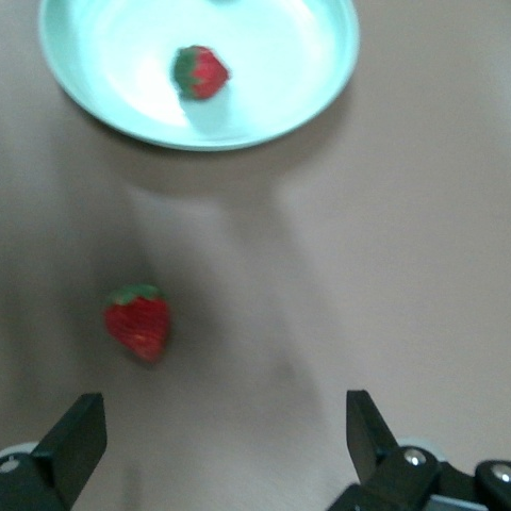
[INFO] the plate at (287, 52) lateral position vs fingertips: 4cm right.
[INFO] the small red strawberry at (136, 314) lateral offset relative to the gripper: 5cm left.
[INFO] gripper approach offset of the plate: 14cm.
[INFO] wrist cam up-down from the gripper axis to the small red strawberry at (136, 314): 3cm up.
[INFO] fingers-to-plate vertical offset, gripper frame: 18cm up.
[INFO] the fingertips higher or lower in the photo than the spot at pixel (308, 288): Lower.
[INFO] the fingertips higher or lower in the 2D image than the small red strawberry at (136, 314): Lower.
